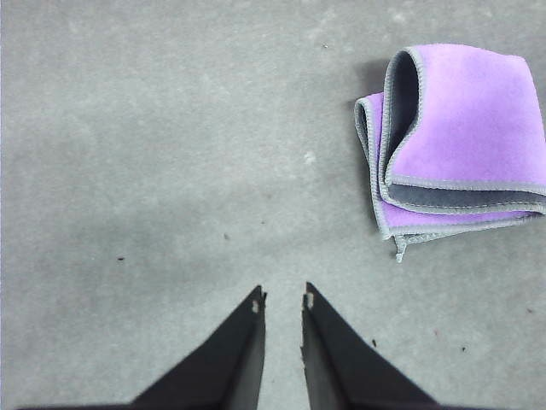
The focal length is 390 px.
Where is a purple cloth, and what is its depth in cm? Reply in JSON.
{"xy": [452, 134], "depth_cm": 29.1}
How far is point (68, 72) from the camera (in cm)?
30.3
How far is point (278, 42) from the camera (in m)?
0.317
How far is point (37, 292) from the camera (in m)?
0.264
